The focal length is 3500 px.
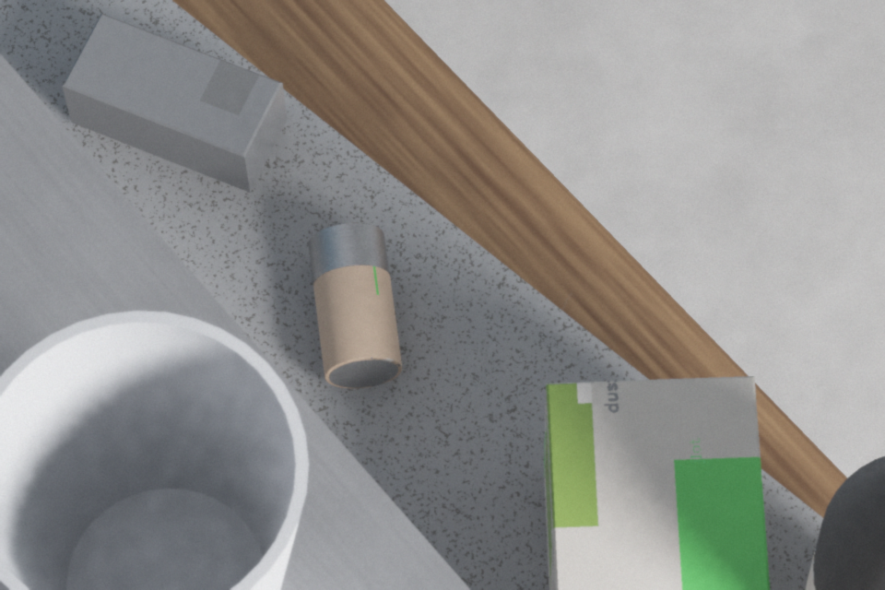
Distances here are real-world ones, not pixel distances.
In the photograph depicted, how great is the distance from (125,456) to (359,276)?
0.288m

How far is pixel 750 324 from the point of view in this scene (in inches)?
74.48

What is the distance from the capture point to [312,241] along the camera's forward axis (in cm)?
118.2

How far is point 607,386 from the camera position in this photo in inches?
43.11

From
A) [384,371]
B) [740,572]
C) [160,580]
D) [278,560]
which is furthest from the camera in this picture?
[384,371]

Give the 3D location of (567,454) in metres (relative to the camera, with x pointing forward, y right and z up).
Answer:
(1.086, 0.039, -0.049)

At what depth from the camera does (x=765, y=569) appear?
42.13 inches

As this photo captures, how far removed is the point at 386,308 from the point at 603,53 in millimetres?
810

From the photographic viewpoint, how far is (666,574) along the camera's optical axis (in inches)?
42.12

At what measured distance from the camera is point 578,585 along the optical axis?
3.507 feet

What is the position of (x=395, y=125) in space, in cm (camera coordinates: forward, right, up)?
(122.1, -1.6, 5.9)

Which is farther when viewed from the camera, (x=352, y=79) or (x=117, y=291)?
(x=352, y=79)

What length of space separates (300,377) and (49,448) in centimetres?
32.2

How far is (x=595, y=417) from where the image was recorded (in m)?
1.091

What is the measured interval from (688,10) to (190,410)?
3.717 feet

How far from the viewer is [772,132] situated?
193.8 centimetres

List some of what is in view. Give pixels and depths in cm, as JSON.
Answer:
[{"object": "box", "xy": [175, 102], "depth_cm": 119.1}]

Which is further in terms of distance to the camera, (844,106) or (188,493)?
(844,106)
